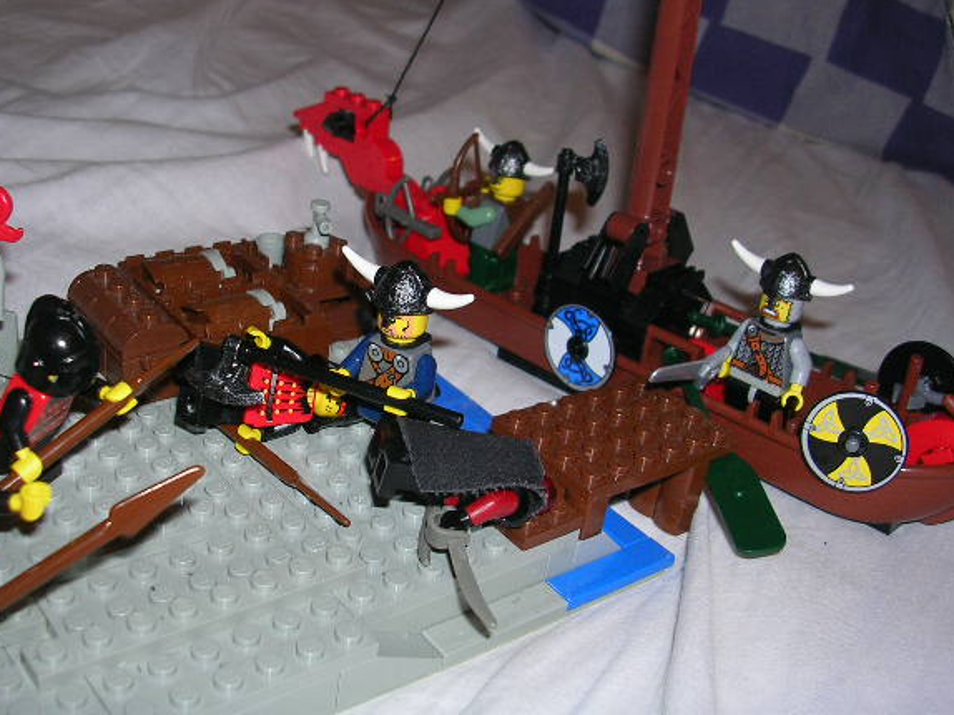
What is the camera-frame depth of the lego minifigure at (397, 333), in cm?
26.7
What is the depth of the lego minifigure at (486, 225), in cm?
35.8
